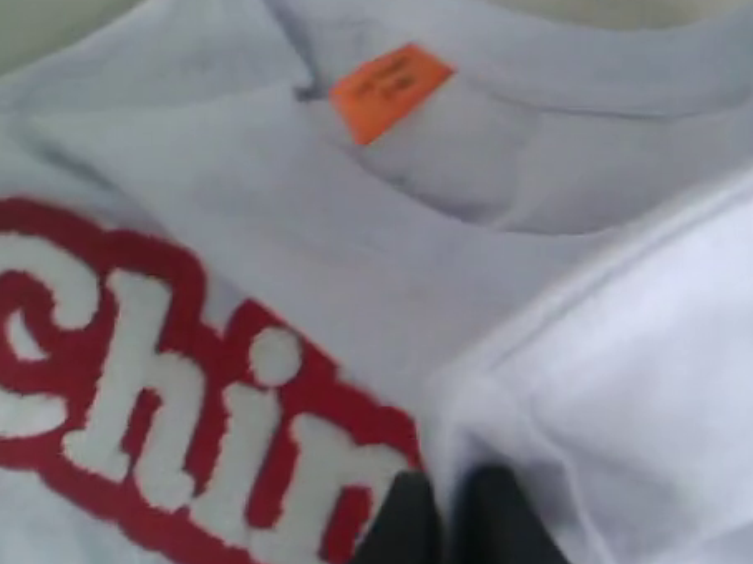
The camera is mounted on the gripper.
1. What's the real length of the small orange neck tag, longest dimension?
A) 32 millimetres
B) 160 millimetres
C) 93 millimetres
D) 54 millimetres
A)
2. Give me the width of the small orange neck tag, please. Roughly is fine.
18 millimetres
3. Roughly how far is the small orange neck tag at (388, 85) from the T-shirt at (430, 306) in the actual scene?
A) 66 millimetres
B) 95 millimetres
A)
